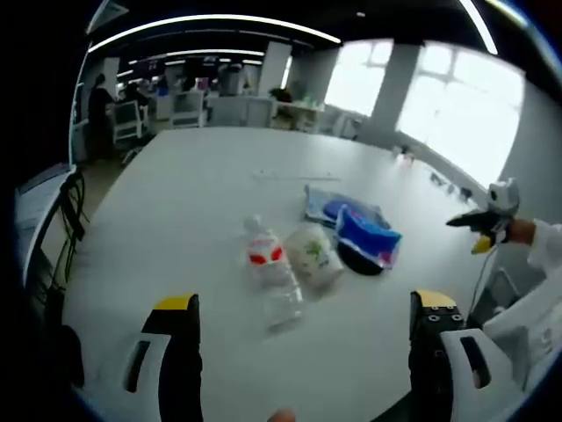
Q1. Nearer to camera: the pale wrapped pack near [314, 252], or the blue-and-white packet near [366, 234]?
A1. The pale wrapped pack is closer.

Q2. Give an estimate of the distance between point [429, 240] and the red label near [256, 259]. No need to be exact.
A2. My estimate is 20 inches.

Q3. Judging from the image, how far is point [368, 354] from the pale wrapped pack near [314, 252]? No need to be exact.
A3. 7 inches or so.

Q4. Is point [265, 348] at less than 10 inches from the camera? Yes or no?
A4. yes

